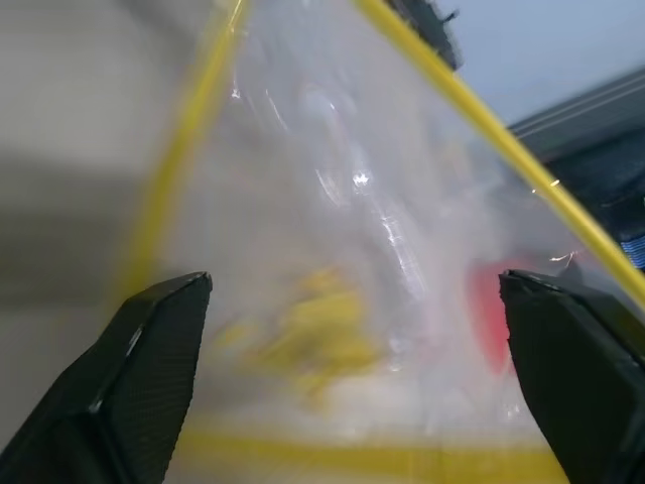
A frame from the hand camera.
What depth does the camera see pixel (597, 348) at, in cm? 6 cm
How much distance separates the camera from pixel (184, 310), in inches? 3 in
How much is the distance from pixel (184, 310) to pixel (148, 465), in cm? 3 cm
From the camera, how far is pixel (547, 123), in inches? 27 in
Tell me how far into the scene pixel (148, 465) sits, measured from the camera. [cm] 7 cm
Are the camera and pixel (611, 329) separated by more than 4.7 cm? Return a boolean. True
